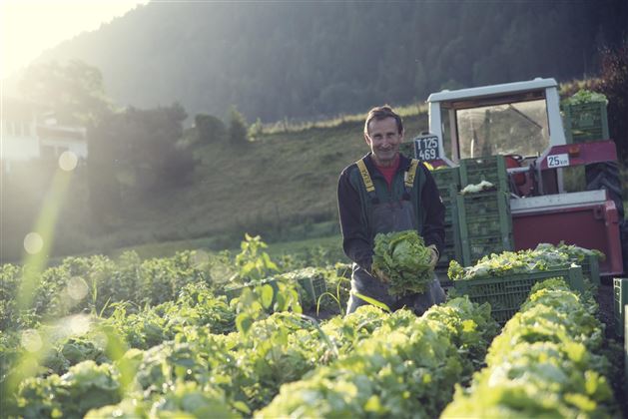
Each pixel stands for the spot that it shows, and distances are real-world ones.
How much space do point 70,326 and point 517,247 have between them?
17.2 feet

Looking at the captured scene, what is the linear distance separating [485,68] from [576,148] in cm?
6063

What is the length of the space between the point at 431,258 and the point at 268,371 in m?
2.28

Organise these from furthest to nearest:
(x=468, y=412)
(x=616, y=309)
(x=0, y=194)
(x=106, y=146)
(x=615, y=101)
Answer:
(x=106, y=146) > (x=0, y=194) > (x=615, y=101) > (x=616, y=309) > (x=468, y=412)

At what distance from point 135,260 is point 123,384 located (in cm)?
1455

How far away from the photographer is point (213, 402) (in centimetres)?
331

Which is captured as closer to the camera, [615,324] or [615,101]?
[615,324]

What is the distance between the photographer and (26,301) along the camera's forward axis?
484 inches

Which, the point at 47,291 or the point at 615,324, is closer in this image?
the point at 615,324

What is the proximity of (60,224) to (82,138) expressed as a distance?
2224cm

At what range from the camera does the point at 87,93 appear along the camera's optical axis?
235ft

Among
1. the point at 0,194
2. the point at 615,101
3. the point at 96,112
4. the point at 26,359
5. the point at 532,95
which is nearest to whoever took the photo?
the point at 26,359

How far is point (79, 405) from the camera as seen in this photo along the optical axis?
14.3 feet

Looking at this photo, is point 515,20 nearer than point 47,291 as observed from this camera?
No

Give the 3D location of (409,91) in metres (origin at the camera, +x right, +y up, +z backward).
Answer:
(8.72, 10.77, -76.50)

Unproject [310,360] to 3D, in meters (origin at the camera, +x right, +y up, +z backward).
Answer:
(-0.02, -0.84, -4.68)

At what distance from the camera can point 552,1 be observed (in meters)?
71.9

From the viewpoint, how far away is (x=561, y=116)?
38.7ft

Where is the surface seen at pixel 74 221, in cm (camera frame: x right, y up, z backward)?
(-1189, -62, -4172)

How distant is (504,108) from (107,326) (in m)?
7.57

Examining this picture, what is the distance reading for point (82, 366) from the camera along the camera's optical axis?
4.43m

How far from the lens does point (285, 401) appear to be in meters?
3.23

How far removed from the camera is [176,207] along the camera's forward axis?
4666 cm
